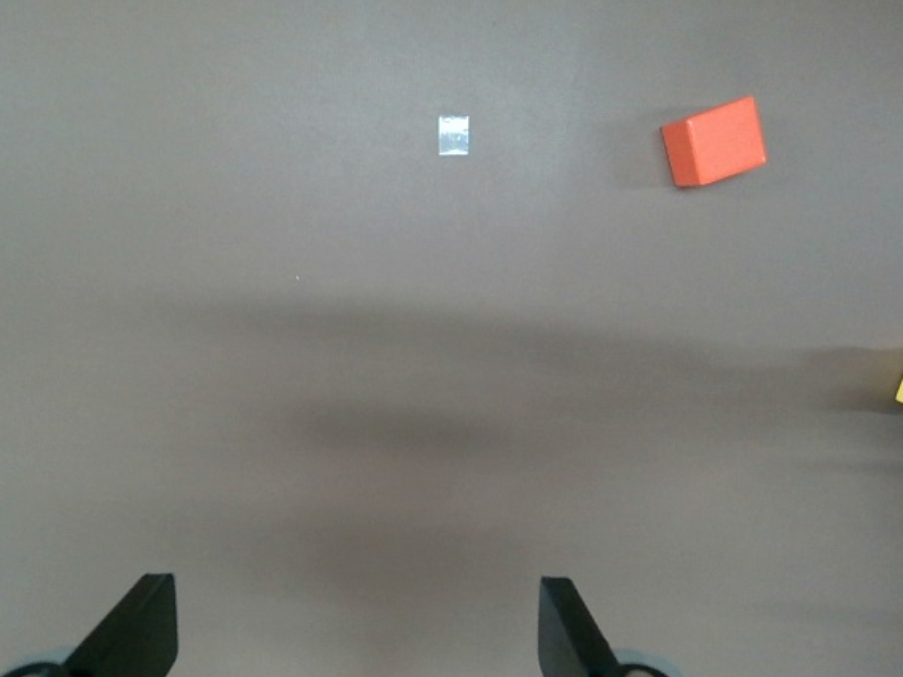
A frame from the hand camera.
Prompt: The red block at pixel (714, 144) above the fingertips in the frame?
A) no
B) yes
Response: B

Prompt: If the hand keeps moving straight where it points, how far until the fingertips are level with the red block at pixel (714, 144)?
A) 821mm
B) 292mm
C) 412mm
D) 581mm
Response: B

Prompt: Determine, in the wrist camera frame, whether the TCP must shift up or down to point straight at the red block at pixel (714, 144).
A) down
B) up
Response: B

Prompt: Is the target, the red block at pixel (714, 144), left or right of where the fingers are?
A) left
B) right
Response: B

